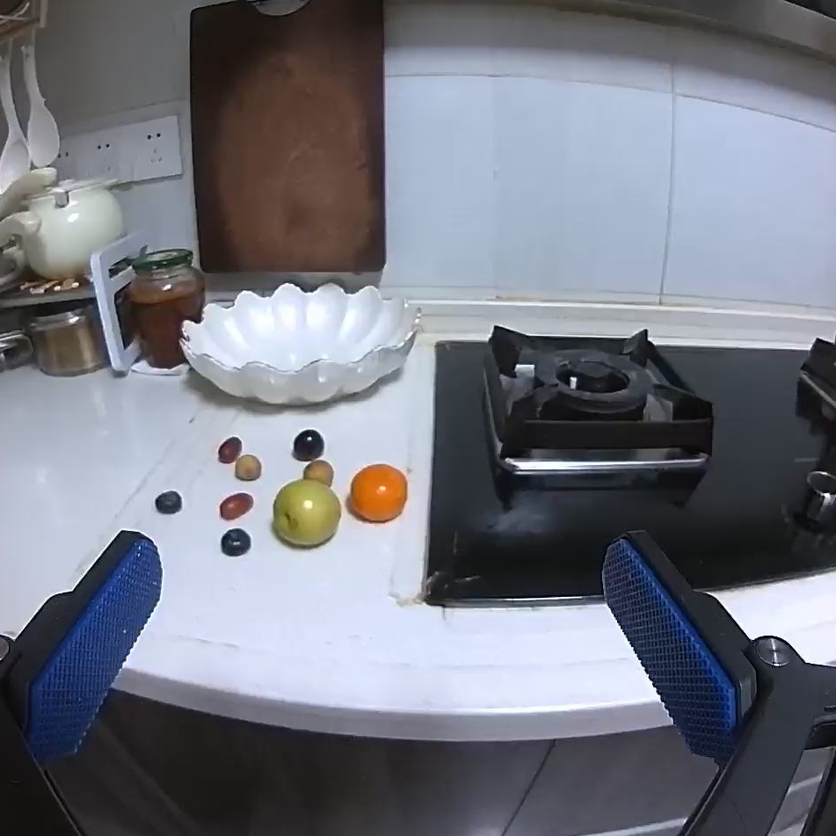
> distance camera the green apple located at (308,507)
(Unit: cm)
36.6
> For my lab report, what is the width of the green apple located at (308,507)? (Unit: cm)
4.8
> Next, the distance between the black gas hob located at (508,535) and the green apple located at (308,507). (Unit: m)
0.146
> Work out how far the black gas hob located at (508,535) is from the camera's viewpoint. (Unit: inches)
14.8
